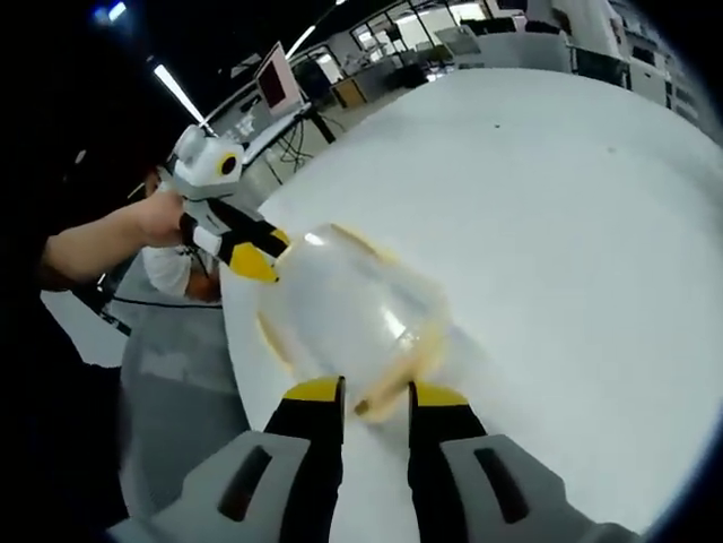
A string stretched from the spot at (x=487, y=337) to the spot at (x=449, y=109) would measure 0.541 m.
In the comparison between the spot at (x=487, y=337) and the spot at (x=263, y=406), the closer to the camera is the spot at (x=487, y=337).
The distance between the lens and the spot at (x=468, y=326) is 0.183 m.
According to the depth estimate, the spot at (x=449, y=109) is 0.454 m from the camera.
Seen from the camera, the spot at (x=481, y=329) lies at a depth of 0.176 m.
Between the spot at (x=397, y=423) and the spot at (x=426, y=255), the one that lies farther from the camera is the spot at (x=426, y=255).
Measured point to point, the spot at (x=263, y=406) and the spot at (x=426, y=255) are 0.256 m apart.
